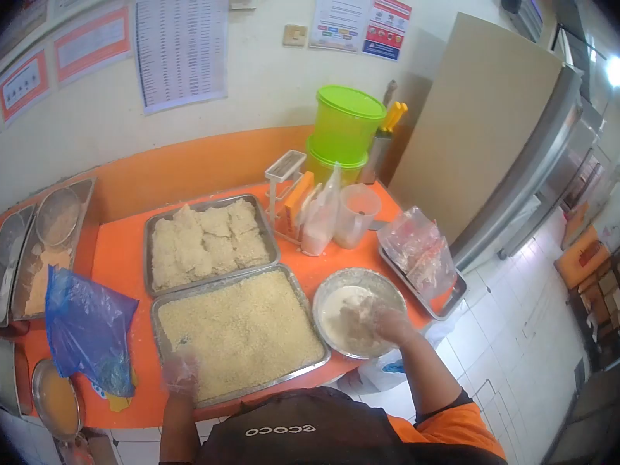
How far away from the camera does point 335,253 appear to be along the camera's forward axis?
0.706 m

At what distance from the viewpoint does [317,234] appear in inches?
25.59

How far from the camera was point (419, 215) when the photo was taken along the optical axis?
636mm

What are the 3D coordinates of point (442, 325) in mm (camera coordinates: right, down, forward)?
(502, 354, 751)

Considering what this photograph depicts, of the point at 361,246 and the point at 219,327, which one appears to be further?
the point at 361,246

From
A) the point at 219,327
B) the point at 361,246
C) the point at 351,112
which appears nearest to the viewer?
the point at 219,327

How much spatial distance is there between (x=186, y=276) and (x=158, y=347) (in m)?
0.196

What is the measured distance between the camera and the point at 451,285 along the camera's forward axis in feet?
2.074

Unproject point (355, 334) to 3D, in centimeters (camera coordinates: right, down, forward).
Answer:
(10.4, 23.2, 49.9)

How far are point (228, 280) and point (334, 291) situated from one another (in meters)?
0.271

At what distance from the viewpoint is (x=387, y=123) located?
750 mm

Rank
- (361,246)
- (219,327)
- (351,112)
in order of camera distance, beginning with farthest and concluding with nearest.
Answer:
(361,246) → (351,112) → (219,327)

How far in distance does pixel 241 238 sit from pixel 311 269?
215 mm

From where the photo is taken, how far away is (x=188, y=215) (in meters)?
0.656

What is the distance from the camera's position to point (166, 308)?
49.9 centimetres

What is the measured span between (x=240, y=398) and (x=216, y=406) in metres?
0.058

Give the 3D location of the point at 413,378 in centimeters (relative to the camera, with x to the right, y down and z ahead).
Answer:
(19.2, 27.1, 35.2)

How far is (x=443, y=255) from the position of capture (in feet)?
1.964

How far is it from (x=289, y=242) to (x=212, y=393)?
469mm

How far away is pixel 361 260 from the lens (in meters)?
0.686

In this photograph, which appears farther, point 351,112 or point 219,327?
point 351,112

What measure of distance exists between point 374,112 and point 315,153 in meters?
0.220
